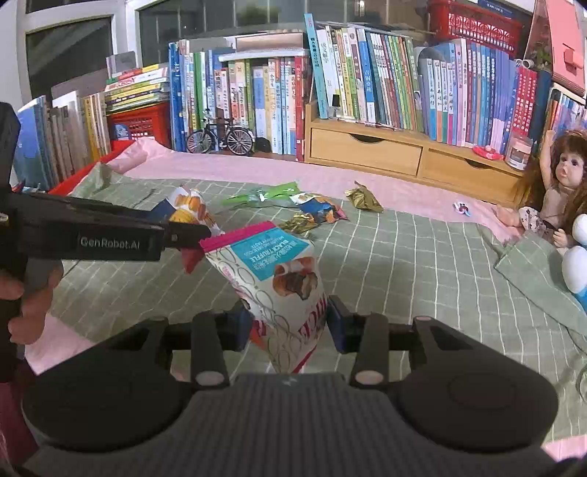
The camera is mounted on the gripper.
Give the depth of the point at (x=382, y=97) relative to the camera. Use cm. It's roughly 51.2 centimetres from the lens.
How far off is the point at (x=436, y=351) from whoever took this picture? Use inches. I'd estimate 2.5 inches.
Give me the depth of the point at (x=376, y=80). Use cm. It's roughly 49.5 centimetres from the lens.
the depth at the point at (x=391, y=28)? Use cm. Somewhere near 42.1 centimetres.
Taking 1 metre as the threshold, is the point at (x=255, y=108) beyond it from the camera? no
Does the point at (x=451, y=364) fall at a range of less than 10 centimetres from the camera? yes
